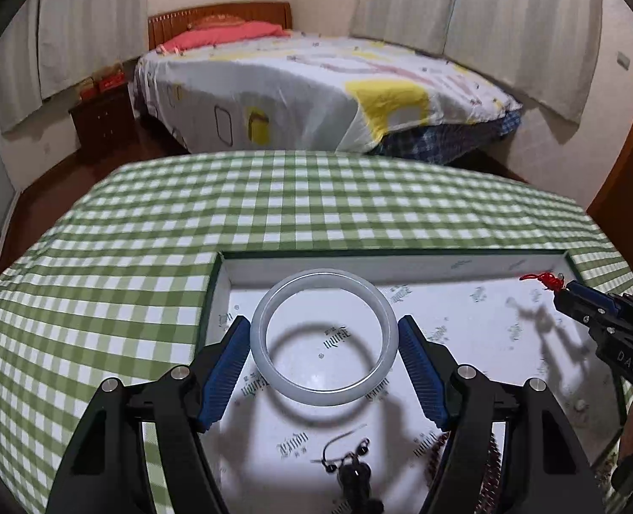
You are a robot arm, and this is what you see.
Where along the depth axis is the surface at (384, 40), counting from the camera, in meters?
1.304 m or so.
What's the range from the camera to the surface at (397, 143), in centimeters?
It's about 43.6 cm away.
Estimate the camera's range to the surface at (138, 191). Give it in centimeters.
28.5 cm.
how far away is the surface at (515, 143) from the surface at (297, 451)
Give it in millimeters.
Best guess: 1789 mm.
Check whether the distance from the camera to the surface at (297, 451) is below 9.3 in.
yep
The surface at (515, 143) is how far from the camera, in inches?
I'd estimate 45.0 in.
